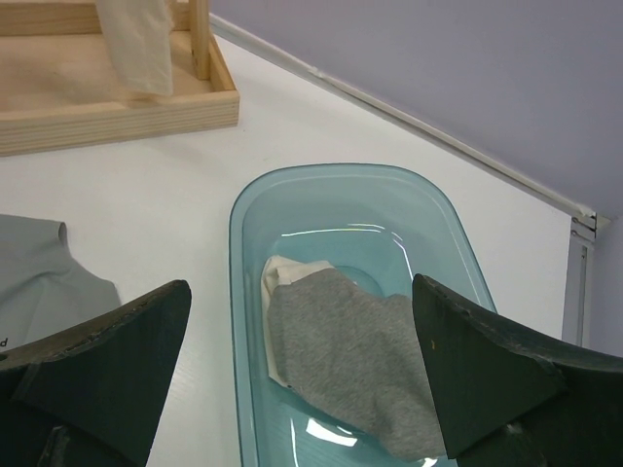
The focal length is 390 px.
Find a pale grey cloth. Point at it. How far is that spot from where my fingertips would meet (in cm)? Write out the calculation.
Where the fingertips would meet: at (299, 286), depth ≈ 14.9 cm
Pale grey cloth: at (345, 342), depth ≈ 36.3 cm
Forward = object depth - fingertip depth = 36.3 - 14.9 = 21.4 cm
Right of the fingertips ≈ 3.5 cm
Down from the fingertips ≈ 8.2 cm
Straight-line distance = sqrt(forward^2 + right^2 + down^2) = sqrt(21.4^2 + 3.5^2 + 8.2^2) = 23.2 cm
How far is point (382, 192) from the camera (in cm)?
45.6
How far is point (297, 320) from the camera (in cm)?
37.4
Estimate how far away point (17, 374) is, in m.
0.064
